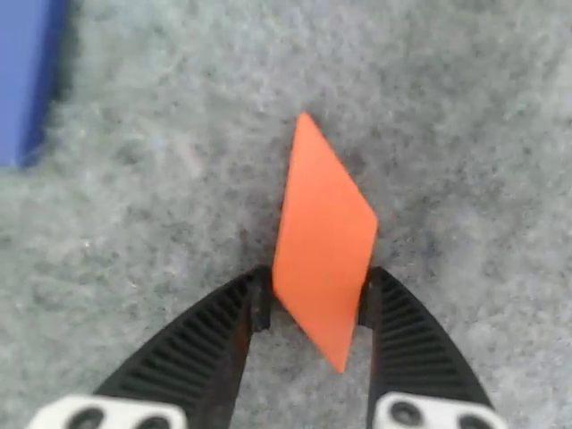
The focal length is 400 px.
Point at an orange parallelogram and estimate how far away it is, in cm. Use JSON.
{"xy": [323, 223], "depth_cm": 11.8}
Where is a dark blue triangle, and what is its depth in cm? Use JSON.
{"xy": [27, 80], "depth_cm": 9.3}
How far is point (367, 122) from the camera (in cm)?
11.7
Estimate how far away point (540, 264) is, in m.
0.137
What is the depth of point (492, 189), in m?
0.127
